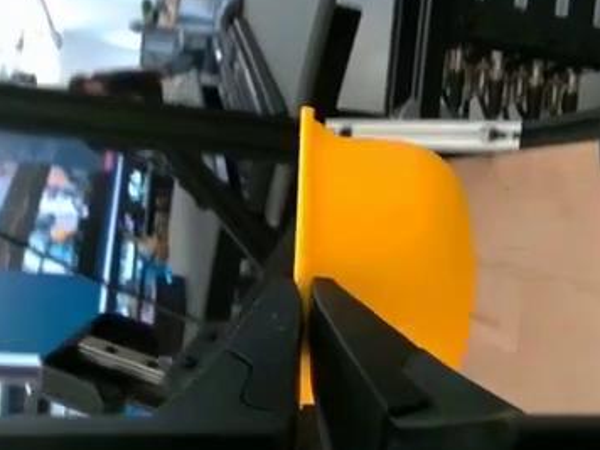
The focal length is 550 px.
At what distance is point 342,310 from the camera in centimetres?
8.9

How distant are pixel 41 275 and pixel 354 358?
934 millimetres

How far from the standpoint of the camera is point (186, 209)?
103.5 centimetres

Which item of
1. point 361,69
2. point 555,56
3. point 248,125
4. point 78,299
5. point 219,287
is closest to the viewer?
point 248,125

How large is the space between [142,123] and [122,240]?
0.638 metres

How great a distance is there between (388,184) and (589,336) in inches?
10.27

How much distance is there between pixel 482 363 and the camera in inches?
16.02

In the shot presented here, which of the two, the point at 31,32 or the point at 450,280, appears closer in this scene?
the point at 450,280

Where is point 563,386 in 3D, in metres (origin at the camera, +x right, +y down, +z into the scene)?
(0.155, 0.095, 0.335)

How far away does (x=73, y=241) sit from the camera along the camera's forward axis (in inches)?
38.18

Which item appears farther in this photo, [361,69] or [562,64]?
[361,69]

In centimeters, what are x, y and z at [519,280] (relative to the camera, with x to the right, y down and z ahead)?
(14.6, 3.7, 37.8)

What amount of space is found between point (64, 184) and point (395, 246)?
111.0 cm

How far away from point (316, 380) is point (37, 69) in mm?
5436

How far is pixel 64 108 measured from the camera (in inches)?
15.81

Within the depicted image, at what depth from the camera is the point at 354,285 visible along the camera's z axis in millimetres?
110

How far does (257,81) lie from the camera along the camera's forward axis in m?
0.801

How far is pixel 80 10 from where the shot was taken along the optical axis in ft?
15.709

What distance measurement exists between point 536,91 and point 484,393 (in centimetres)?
52.6

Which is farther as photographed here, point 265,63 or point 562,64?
point 265,63

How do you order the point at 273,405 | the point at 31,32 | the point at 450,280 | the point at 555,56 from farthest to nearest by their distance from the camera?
1. the point at 31,32
2. the point at 555,56
3. the point at 450,280
4. the point at 273,405

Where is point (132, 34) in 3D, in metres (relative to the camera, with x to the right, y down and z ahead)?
(-1.552, -1.760, 4.901)

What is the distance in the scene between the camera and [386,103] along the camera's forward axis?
532 mm
